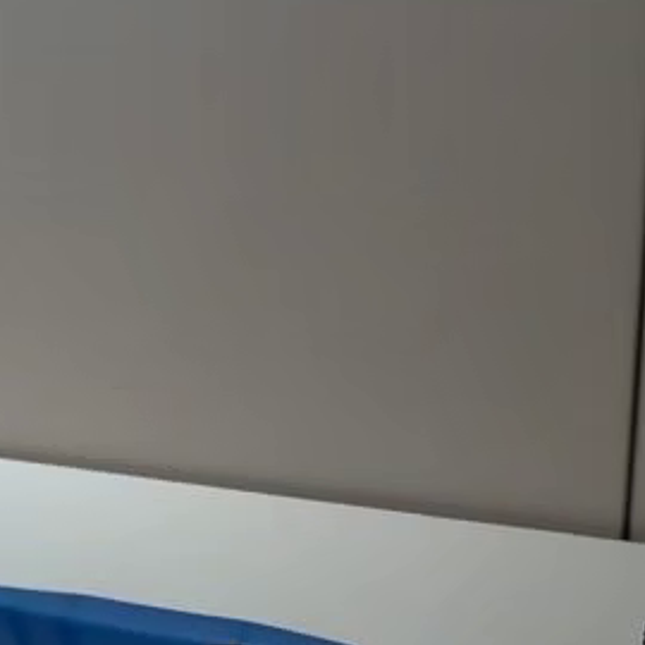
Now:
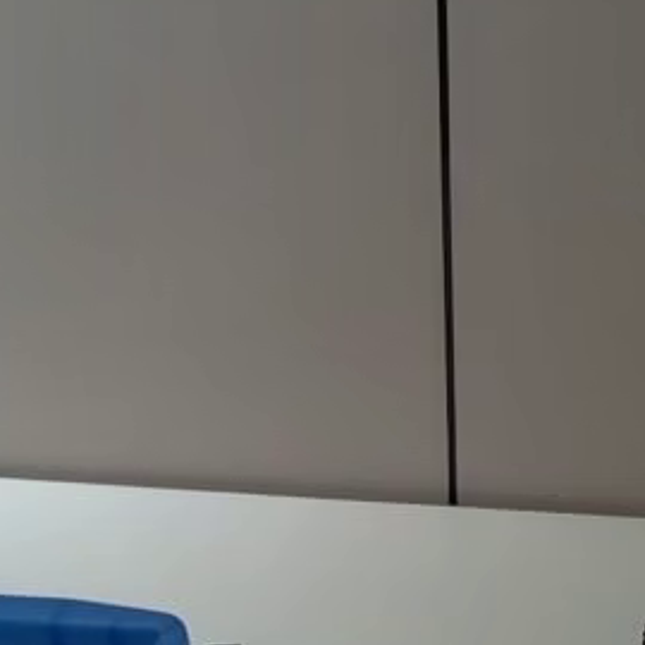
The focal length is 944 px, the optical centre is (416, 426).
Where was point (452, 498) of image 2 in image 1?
[625, 532]
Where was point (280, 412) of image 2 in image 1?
[454, 432]
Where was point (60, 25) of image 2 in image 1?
[262, 35]
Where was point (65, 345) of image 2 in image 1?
[242, 353]
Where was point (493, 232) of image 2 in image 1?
out of view
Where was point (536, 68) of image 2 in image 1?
out of view
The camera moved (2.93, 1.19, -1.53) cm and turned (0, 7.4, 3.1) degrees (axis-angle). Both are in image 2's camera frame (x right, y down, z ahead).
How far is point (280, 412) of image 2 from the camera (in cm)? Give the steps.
Same point in image 1: (454, 432)
Lens distortion: small
Without the rotation = (454, 432) rotated by (0, -7.4, -3.1) degrees = (332, 433)
Shift in x = 332 − 280 = 52 px
Pixels from centre = 332 − 416 = -84 px
Depth = (focal length × move right − pixels from centre × move ahead) ÷ shift = (944 × 2.93 − (-84) × (-1.53)) ÷ 52 = (2765.92 − 128.52) ÷ 52 = 2637.4 ÷ 52 = 50.7 cm
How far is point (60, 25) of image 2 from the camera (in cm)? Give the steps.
Same point in image 1: (262, 35)
Lens distortion: small
Without the rotation = (262, 35) rotated by (0, -7.4, -3.1) degrees = (112, 35)
Shift in x = 112 − 60 = 52 px
Pixels from centre = 112 − 416 = -304 px
Depth = (focal length × move right − pixels from centre × move ahead) ÷ shift = (944 × 2.93 − (-304) × (-1.53)) ÷ 52 = (2765.92 − 465.12) ÷ 52 = 2300.8 ÷ 52 = 44.2 cm
